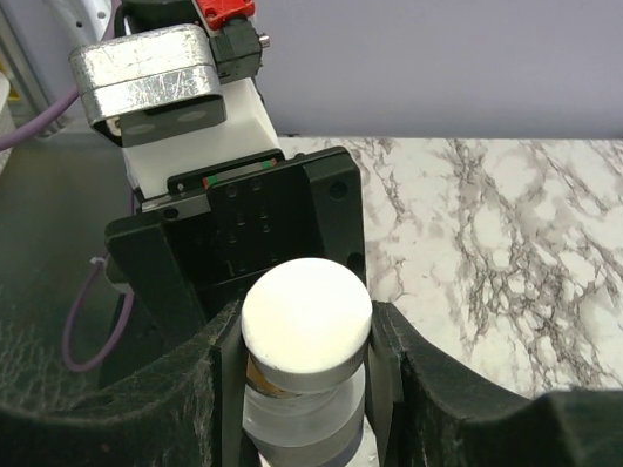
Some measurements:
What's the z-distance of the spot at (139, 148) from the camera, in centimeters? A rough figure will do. It's about 18 centimeters away.
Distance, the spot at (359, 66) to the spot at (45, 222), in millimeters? roughly 490 millimeters
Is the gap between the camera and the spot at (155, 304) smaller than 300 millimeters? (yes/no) Yes
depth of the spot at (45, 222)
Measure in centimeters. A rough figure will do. 62 centimeters.
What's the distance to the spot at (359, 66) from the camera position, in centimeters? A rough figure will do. Around 70 centimeters.
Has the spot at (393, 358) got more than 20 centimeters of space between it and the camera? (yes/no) No
